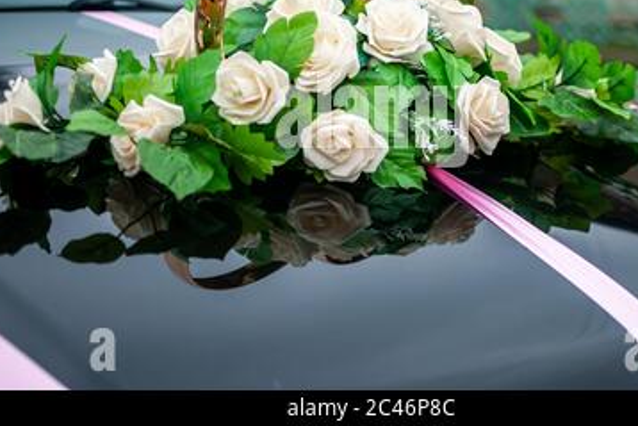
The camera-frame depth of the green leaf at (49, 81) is 1.4 m.
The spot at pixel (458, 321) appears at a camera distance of 1.2 m.
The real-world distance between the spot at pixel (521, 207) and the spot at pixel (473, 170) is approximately 0.1 m.
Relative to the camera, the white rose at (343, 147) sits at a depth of 1.3 m.
